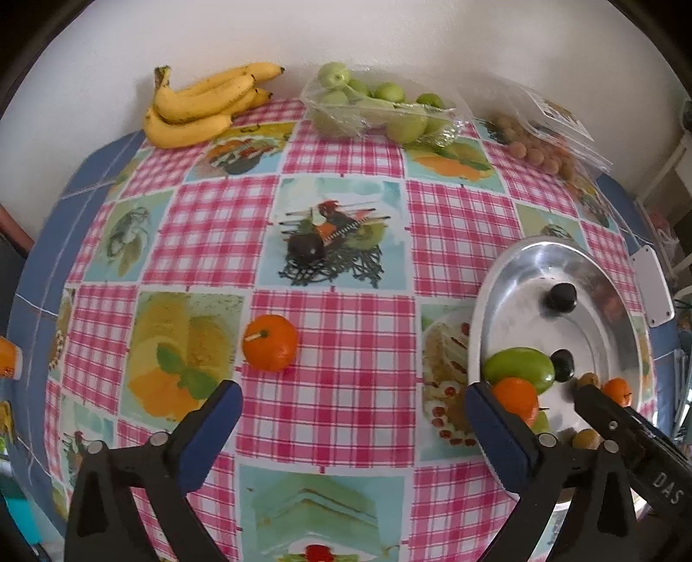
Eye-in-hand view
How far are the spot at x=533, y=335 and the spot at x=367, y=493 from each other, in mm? 177mm
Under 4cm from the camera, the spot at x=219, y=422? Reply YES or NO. NO
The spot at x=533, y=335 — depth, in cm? 18.4cm
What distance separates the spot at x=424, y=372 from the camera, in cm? 17.4cm
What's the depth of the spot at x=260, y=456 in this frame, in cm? 14.9cm
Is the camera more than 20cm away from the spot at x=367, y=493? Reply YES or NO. NO
